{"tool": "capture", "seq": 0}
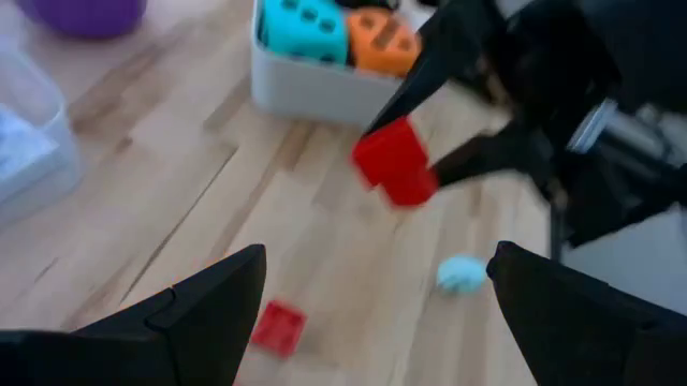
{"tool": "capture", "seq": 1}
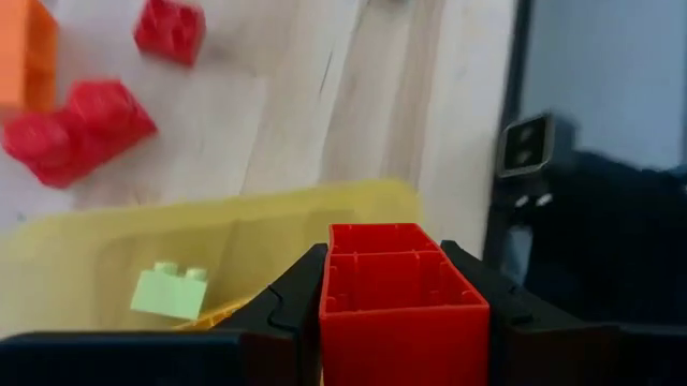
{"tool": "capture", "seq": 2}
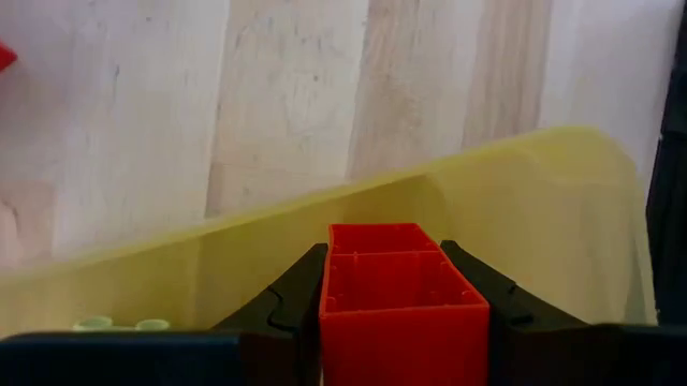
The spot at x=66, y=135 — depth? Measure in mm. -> 104 millimetres
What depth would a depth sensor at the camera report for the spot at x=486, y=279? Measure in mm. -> 79 millimetres
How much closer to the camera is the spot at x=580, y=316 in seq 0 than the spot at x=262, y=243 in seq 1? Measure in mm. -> 155 millimetres
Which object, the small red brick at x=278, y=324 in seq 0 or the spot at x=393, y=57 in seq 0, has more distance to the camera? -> the spot at x=393, y=57 in seq 0
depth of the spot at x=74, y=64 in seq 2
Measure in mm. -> 103 millimetres
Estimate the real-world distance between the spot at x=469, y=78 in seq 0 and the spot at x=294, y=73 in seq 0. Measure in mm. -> 301 millimetres
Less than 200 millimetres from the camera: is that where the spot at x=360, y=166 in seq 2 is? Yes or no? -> yes
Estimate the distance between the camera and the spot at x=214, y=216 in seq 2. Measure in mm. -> 116 millimetres
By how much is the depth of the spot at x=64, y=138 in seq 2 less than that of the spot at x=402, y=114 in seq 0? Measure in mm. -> 71 millimetres
